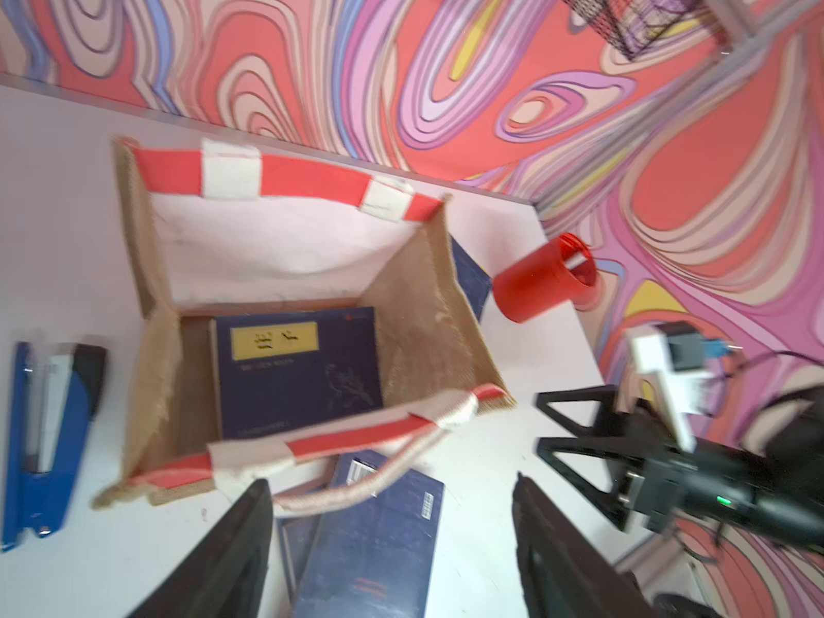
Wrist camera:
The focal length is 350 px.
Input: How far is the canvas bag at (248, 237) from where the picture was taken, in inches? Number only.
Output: 11.5
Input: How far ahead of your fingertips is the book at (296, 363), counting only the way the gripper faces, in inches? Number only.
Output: 10.0
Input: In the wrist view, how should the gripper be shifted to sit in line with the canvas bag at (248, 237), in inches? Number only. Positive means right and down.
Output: (-4.7, -0.1)
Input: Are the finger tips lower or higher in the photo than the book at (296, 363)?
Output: lower
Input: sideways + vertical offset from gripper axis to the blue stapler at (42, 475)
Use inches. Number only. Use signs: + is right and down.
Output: (-10.9, 6.0)
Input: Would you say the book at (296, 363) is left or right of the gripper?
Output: left
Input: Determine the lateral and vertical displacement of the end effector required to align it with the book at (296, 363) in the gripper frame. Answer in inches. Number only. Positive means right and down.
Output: (-4.1, 5.6)
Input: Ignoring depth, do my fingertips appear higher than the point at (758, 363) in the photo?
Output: no
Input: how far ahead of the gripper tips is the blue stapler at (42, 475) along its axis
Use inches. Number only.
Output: 5.0
